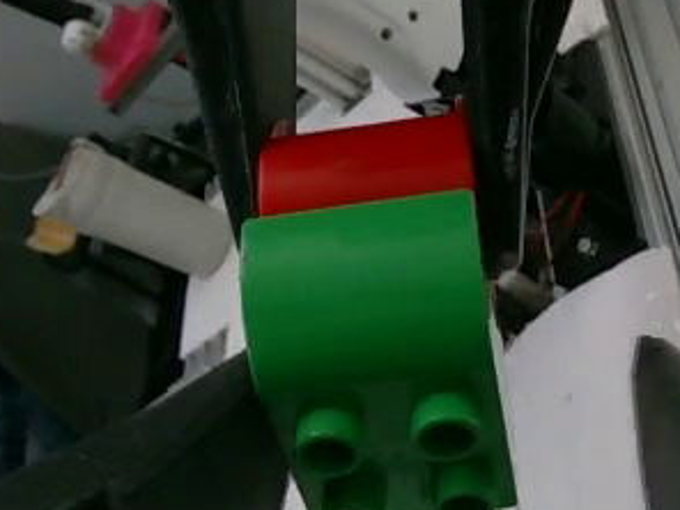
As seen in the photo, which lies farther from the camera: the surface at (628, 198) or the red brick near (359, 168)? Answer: The surface at (628, 198)
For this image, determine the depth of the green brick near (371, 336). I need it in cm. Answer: Approximately 11.4 cm
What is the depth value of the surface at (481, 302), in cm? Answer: Approximately 11.3 cm
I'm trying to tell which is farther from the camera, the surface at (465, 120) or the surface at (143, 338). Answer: The surface at (143, 338)
